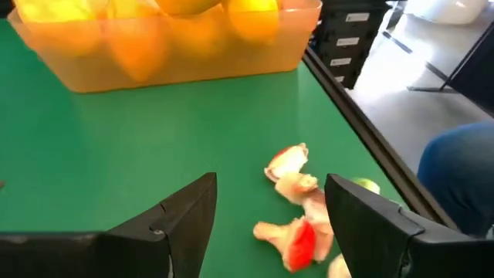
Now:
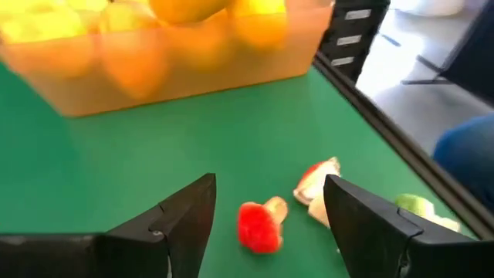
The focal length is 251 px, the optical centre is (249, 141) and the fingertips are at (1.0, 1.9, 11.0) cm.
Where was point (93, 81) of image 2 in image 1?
[98, 61]
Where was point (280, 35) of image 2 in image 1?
[271, 32]
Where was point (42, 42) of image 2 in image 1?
[54, 23]
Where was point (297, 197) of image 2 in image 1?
[267, 174]
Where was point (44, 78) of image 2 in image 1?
[54, 55]
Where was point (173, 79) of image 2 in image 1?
[172, 65]
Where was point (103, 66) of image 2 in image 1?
[108, 48]
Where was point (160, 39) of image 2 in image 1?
[161, 28]
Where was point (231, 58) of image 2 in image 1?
[227, 50]
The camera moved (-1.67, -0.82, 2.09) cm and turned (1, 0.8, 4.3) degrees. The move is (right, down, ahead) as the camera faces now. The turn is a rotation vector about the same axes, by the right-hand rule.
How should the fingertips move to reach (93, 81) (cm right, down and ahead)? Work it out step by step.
Match in image 1: (98, 61)
Lens distortion: small
With the camera's turn undone = (98, 61) rotated by (-1, -0.8, -4.3) degrees = (89, 77)
Parallax in x = 89 - 93 = -4 px, too small to triangulate
Depth by eye ≈ 18.9 cm
Right of the camera ≈ -11.9 cm
Down from the camera ≈ -4.6 cm
From the fingertips = (right, down, depth) - fingertips = (-11.9, -4.6, 18.9) - (1.0, 1.9, 11.0) = (-12.9, -6.5, 7.9) cm
Between the fingers? no
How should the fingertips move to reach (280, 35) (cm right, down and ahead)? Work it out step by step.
Match in image 1: (271, 32)
Lens distortion: small
With the camera's turn undone = (271, 32) rotated by (-1, -0.8, -4.3) degrees = (259, 36)
Parallax in x = 259 - 280 = -21 px
Pixels from centre = 259 - 249 = 10 px
Depth = (focal length · move right - pixels from centre · move ahead) / parallax = (251 · (-1.67) - 10 · 2.09) / (-21) = (-419.17 - 20.9) / (-21) = -440.07 / (-21) = 21.0 cm
Right of the camera = (x - centre x) · depth / focal length = (280 - 249) · 21.0 / 251 = 2.6 cm
Down from the camera = (y - centre y) · depth / focal length = (35 - 141) · 21.0 / 251 = -8.9 cm
From the fingertips = (right, down, depth) - fingertips = (2.6, -8.9, 21.0) - (1.0, 1.9, 11.0) = (1.6, -10.8, 10.0) cm
Between the fingers? no
